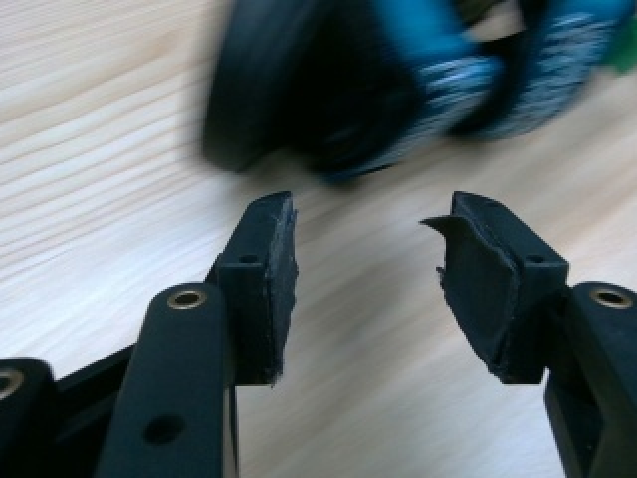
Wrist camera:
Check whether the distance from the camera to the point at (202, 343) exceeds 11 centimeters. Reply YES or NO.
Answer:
NO.
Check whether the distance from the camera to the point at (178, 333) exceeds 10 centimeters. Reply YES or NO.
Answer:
NO.
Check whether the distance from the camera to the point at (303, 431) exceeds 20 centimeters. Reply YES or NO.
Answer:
NO.
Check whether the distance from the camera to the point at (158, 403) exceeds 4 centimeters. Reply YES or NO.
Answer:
YES.
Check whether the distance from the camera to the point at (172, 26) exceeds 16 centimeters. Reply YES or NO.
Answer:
YES.
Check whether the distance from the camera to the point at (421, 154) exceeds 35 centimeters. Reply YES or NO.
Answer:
NO.
